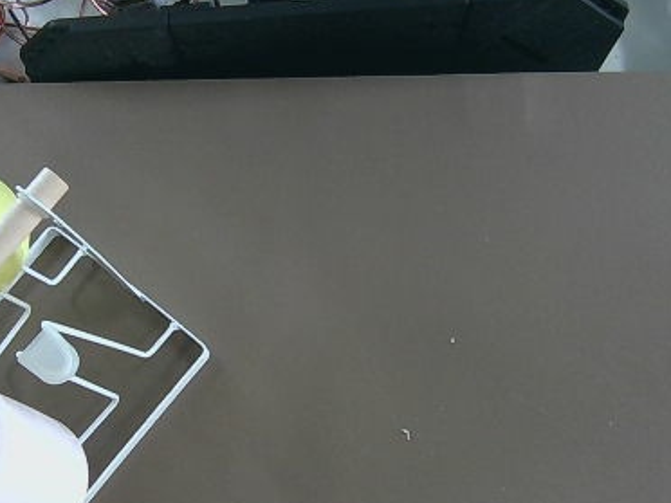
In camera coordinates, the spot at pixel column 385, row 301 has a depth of 51.9cm.
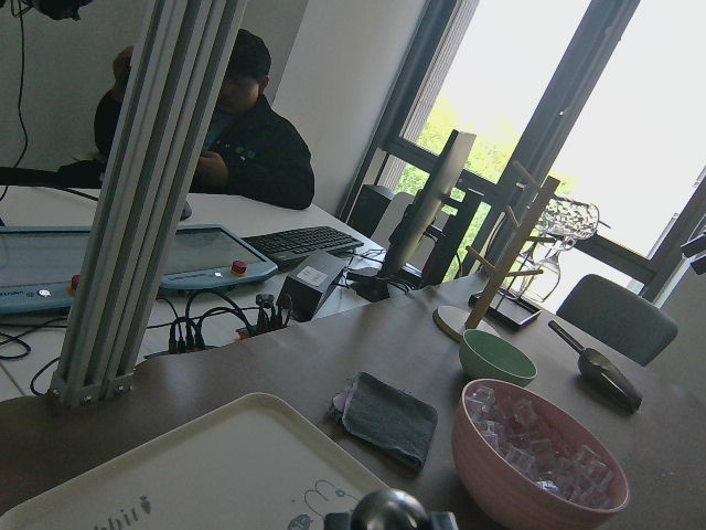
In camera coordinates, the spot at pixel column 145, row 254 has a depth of 43.9cm.
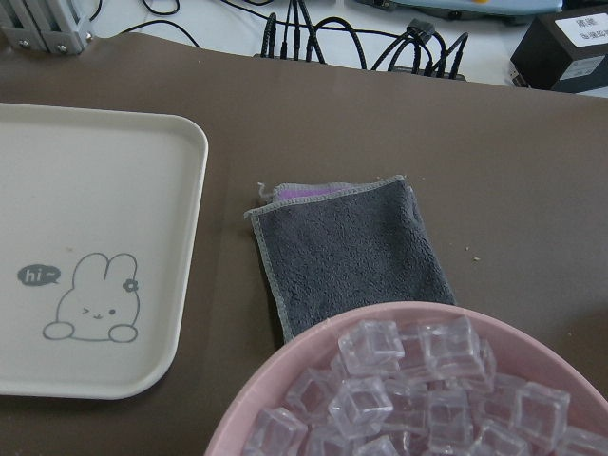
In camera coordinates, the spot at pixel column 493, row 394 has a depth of 21.8cm.
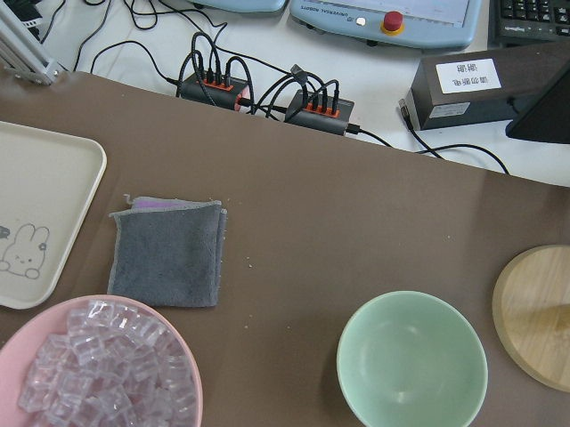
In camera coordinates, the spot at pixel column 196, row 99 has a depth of 64.0cm.
